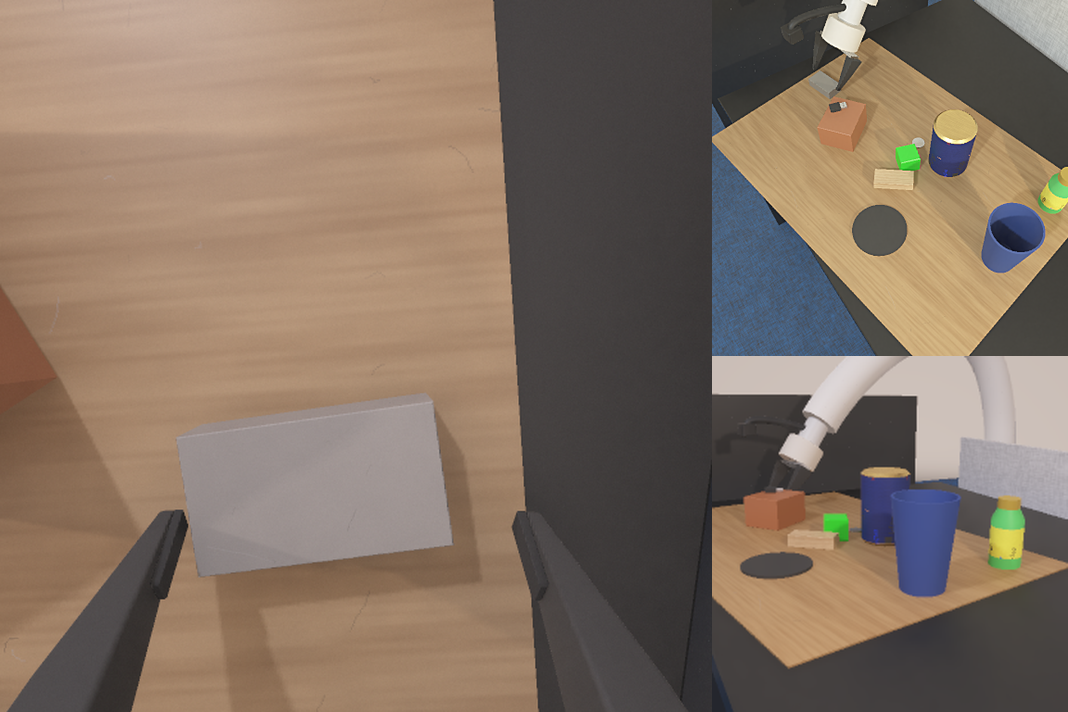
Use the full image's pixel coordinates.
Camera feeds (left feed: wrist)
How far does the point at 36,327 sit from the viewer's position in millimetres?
140

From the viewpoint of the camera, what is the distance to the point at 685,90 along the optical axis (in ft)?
0.433

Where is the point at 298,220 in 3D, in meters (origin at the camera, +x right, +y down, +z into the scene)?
(-0.016, -0.037, 0.136)

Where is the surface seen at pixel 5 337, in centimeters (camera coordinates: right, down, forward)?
(-9.1, -0.5, 13.0)

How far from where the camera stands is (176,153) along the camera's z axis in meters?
0.137

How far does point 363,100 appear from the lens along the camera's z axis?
0.134m

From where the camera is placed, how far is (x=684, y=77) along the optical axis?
0.132 m

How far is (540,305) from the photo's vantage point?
0.136 meters

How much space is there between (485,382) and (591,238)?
48mm

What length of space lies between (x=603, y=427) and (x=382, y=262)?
0.247 feet

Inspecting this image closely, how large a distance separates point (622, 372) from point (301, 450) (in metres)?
0.089

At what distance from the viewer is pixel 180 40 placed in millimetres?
135

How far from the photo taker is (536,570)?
11.1cm

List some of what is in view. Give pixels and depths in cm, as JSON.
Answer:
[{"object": "block", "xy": [315, 486], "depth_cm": 11.9}]

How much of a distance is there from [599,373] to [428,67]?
0.094 m
